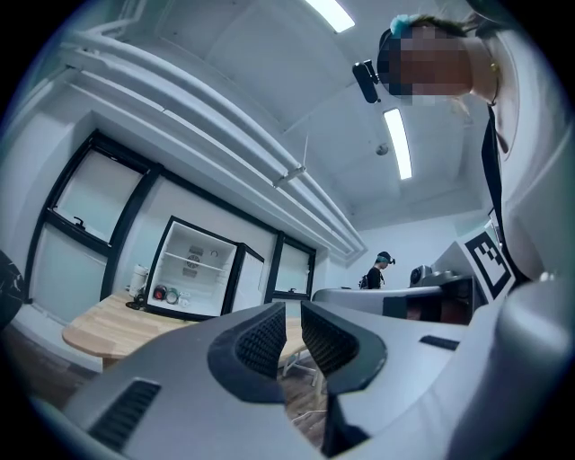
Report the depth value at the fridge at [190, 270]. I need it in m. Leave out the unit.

0.718

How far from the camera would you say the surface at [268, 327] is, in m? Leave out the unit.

0.078

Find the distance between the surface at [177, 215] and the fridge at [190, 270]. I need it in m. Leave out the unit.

0.717

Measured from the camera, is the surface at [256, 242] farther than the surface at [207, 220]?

yes

